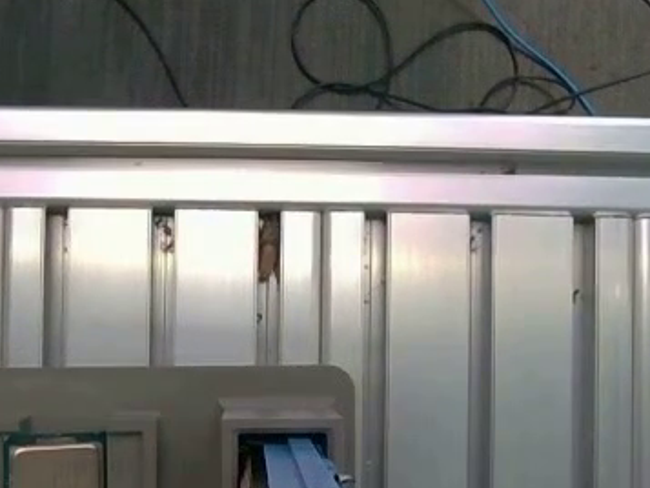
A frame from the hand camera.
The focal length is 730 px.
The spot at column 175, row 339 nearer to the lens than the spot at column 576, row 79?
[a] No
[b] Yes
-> [b] Yes
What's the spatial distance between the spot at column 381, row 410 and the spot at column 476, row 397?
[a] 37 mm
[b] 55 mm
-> [a] 37 mm
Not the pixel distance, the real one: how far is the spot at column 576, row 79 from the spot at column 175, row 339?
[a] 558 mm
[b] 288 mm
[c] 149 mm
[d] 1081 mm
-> [d] 1081 mm
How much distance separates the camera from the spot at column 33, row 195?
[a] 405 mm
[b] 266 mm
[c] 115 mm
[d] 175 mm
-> [b] 266 mm
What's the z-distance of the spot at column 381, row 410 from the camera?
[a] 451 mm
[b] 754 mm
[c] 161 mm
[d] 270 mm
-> [d] 270 mm
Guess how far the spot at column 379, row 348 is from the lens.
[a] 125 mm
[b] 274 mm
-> [b] 274 mm
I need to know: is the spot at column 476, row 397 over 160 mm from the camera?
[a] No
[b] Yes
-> [b] Yes
